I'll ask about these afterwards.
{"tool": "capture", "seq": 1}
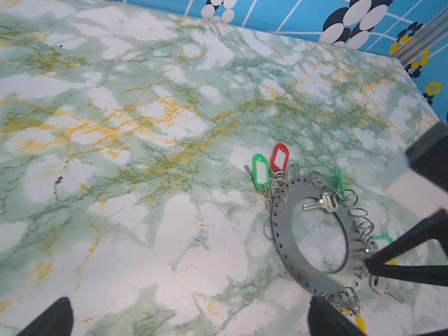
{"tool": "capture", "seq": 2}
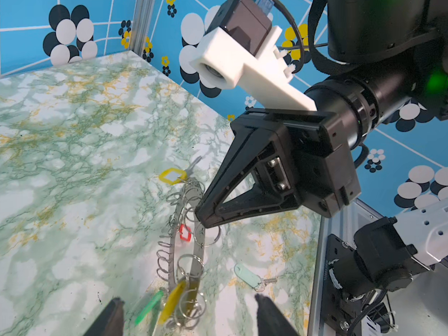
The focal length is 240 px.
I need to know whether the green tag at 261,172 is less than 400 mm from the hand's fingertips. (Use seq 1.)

yes

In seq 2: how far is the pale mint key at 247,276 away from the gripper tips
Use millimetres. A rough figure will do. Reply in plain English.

340 mm.

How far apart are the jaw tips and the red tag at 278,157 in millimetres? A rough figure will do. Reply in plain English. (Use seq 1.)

Roughly 267 mm.

